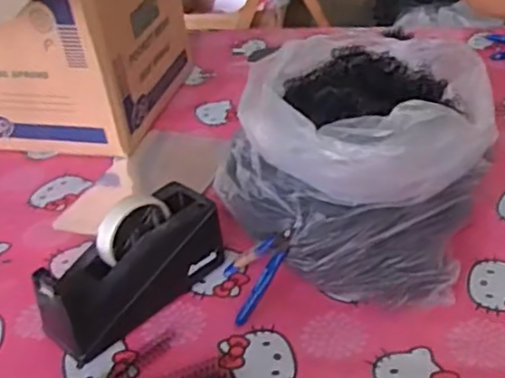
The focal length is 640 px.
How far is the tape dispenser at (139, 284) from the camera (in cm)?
69.3
